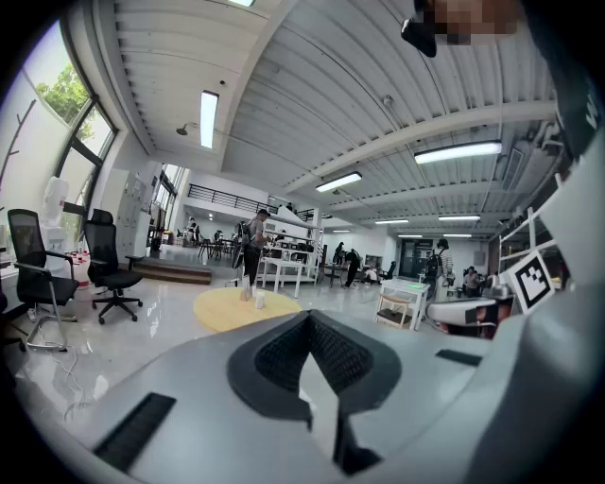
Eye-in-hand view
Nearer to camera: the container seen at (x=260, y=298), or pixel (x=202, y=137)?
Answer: the container seen at (x=260, y=298)
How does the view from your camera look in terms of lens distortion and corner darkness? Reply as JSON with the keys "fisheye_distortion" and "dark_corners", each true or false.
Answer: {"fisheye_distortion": true, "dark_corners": true}
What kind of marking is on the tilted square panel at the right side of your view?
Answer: A black-and-white fiducial marker
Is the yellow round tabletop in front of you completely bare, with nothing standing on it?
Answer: No, it isn't bare.
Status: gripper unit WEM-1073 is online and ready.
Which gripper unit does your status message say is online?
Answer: WEM-1073
